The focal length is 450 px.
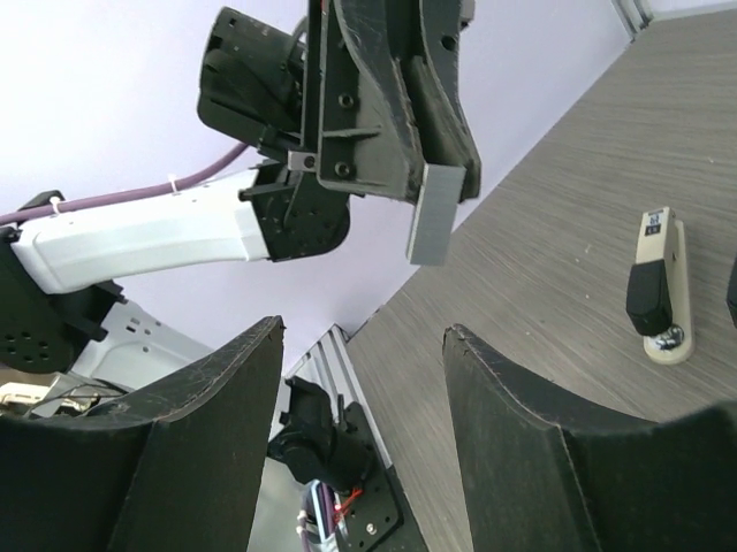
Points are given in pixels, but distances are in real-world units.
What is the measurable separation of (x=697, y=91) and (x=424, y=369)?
0.468 metres

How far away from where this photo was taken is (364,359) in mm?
692

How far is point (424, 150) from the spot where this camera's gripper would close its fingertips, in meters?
0.069

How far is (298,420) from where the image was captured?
1.516 feet

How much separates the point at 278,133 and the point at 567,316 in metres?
0.350

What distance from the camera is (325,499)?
0.561m

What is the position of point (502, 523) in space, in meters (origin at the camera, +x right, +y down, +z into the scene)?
(0.025, 0.046, 0.083)

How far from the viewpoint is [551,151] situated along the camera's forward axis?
0.666 m

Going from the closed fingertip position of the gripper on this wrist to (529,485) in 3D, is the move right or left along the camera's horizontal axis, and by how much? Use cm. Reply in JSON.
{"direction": "right", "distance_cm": 2.8}

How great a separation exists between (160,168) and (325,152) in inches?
20.66

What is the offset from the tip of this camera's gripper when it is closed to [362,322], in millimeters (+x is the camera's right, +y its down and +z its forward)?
(-12, 69, 682)

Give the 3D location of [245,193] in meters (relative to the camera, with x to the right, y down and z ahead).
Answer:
(-0.085, -0.056, 0.307)

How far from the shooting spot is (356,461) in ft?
1.689

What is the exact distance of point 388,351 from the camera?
660 millimetres

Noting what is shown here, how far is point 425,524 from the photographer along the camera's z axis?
0.443 meters

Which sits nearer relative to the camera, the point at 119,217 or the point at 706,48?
the point at 119,217

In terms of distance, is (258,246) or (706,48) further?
(706,48)

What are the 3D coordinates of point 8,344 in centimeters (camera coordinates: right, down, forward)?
(-28.1, 5.4, 34.7)

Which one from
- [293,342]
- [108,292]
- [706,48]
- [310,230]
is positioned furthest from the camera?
[293,342]

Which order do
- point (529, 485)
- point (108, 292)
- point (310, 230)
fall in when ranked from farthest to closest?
point (108, 292) > point (310, 230) > point (529, 485)

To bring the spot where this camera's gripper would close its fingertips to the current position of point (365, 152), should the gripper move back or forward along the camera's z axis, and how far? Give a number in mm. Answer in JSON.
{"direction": "forward", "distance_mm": 40}

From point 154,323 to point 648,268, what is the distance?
43.6 centimetres

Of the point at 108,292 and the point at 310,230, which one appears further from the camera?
the point at 108,292

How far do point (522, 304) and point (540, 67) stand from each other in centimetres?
42.6

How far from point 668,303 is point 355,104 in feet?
0.986

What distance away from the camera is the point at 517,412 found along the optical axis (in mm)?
76

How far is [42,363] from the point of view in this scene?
35.9cm
